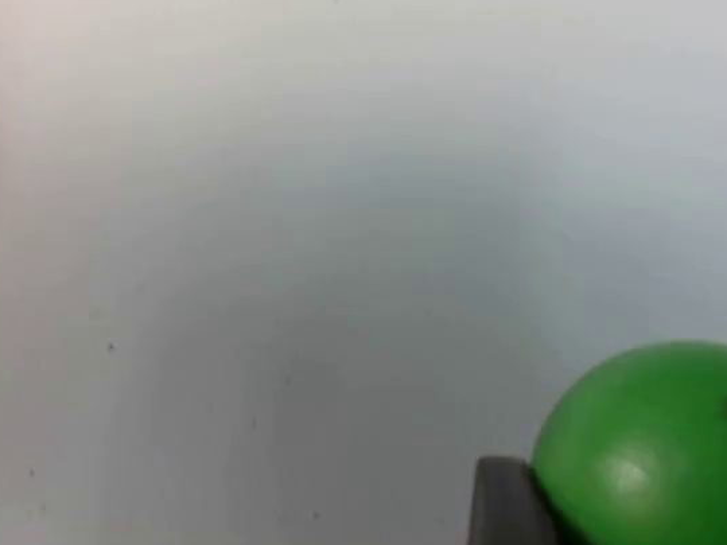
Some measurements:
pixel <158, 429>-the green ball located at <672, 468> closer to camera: the green ball located at <672, 468>
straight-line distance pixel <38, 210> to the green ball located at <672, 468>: 21.0 cm
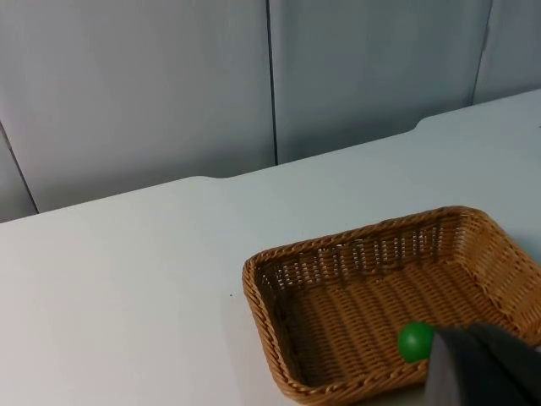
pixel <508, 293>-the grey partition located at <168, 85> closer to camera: pixel <508, 293>
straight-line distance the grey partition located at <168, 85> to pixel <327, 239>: 34.0 cm
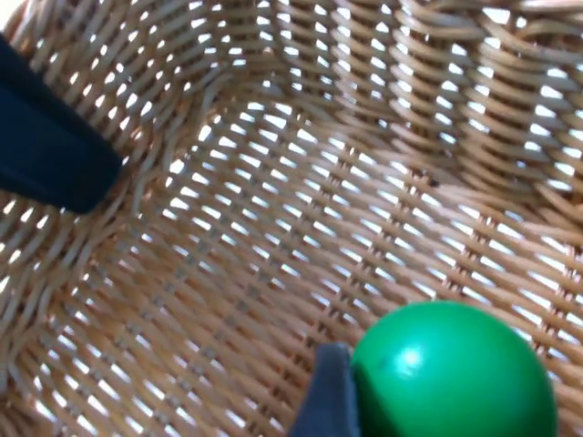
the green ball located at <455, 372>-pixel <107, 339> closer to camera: the green ball located at <455, 372>
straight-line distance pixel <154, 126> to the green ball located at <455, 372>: 13.9 cm
